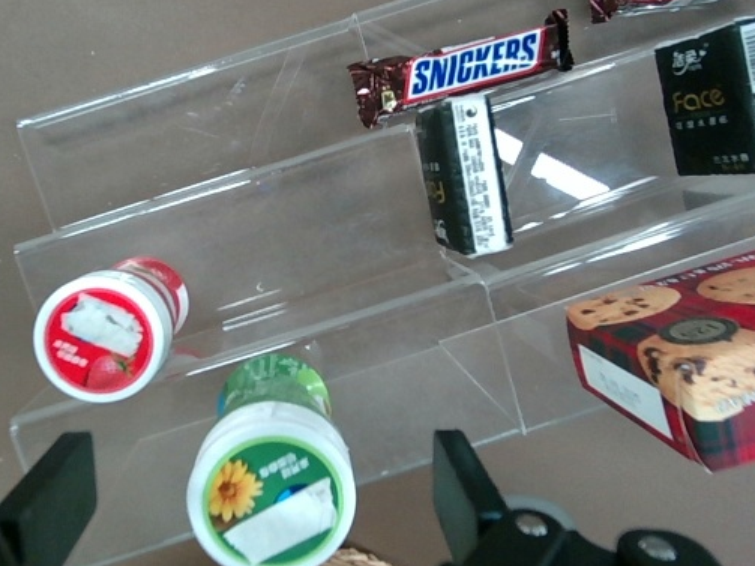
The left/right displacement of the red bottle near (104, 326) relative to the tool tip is 73 mm left.
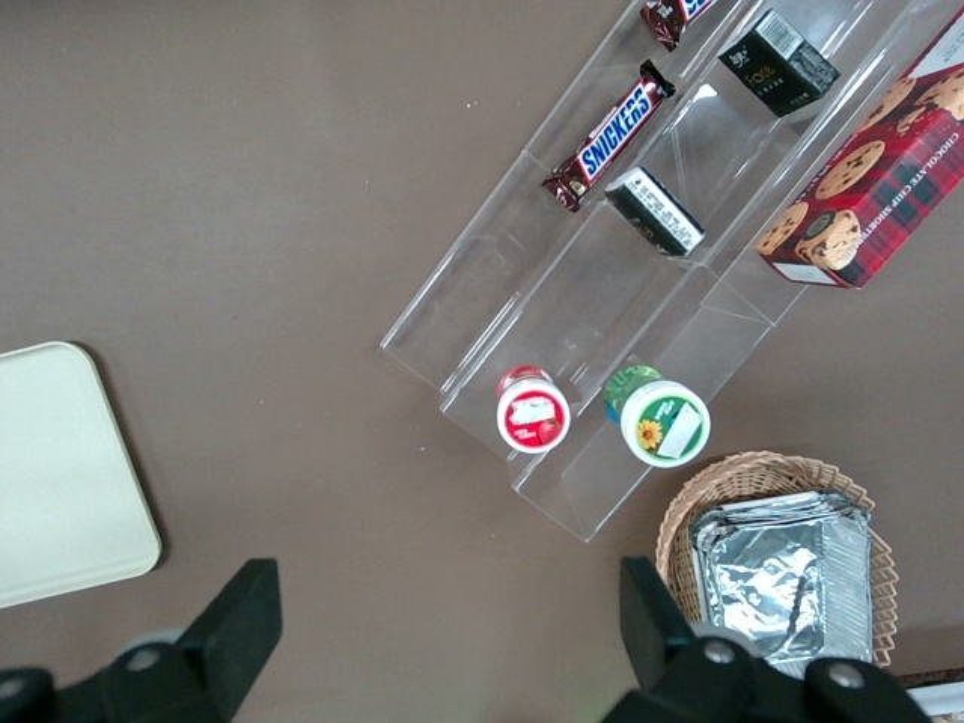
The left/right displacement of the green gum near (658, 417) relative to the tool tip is 117 mm right.
